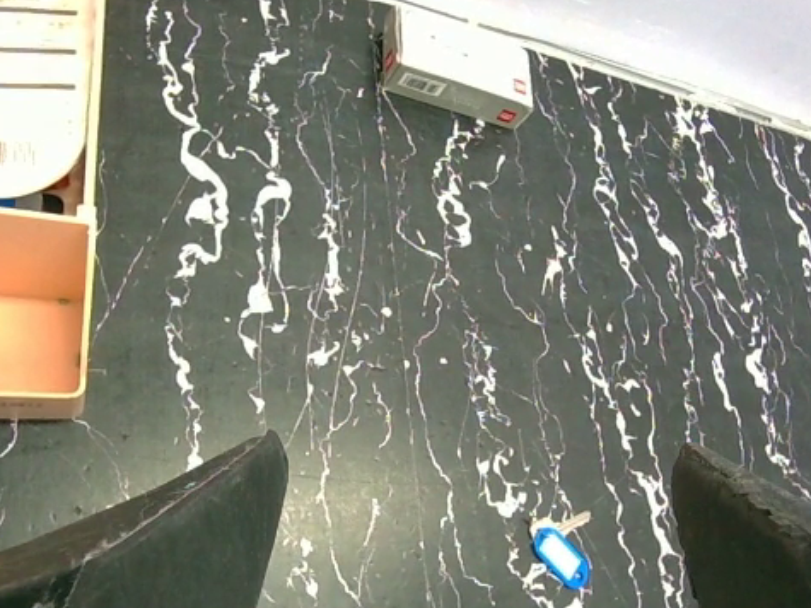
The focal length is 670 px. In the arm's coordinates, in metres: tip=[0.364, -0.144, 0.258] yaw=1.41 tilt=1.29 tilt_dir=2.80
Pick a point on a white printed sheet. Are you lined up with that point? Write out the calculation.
White printed sheet: at (9, 70)
Where the gripper would land, going straight down: (232, 545)
Offset right in the picture ≈ -0.140 m
Offset up in the picture ≈ 0.209 m
Picture right, in the arm's axes = (cos(yaw), sin(yaw)) = (cos(1.41), sin(1.41)) = (0.160, 0.987)
Picture up, in the arm's axes = (-sin(yaw), cos(yaw)) = (-0.987, 0.160)
Move = offset right * picture right + offset up * picture up = -0.140 * (0.160, 0.987) + 0.209 * (-0.987, 0.160) = (-0.229, -0.105) m
Target = tip + move = (0.364, -0.144) + (-0.229, -0.105) = (0.135, -0.249) m
Distance to move = sqrt((-0.229)^2 + (-0.105)^2) = 0.252 m
Lined up (within 0.02 m)? 0.252 >= 0.02, so no
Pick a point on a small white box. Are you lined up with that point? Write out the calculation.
Small white box: at (456, 70)
Where the gripper would land, going straight down: (232, 545)
Offset right in the picture ≈ 0.104 m
Offset up in the picture ≈ 0.335 m
Picture right, in the arm's axes = (cos(yaw), sin(yaw)) = (cos(1.41), sin(1.41)) = (0.160, 0.987)
Picture up, in the arm's axes = (-sin(yaw), cos(yaw)) = (-0.987, 0.160)
Move = offset right * picture right + offset up * picture up = 0.104 * (0.160, 0.987) + 0.335 * (-0.987, 0.160) = (-0.314, 0.156) m
Target = tip + move = (0.364, -0.144) + (-0.314, 0.156) = (0.050, 0.012) m
Distance to move = sqrt((-0.314)^2 + 0.156^2) = 0.351 m
Lined up (within 0.02 m)? 0.351 >= 0.02, so no
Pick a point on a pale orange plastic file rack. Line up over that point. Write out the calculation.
Pale orange plastic file rack: at (17, 318)
Where the gripper would land, going straight down: (232, 545)
Offset right in the picture ≈ -0.116 m
Offset up in the picture ≈ 0.101 m
Picture right, in the arm's axes = (cos(yaw), sin(yaw)) = (cos(1.41), sin(1.41)) = (0.160, 0.987)
Picture up, in the arm's axes = (-sin(yaw), cos(yaw)) = (-0.987, 0.160)
Move = offset right * picture right + offset up * picture up = -0.116 * (0.160, 0.987) + 0.101 * (-0.987, 0.160) = (-0.118, -0.098) m
Target = tip + move = (0.364, -0.144) + (-0.118, -0.098) = (0.246, -0.242) m
Distance to move = sqrt((-0.118)^2 + (-0.098)^2) = 0.153 m
Lined up to begin with (within 0.02 m)? 0.153 >= 0.02, so no
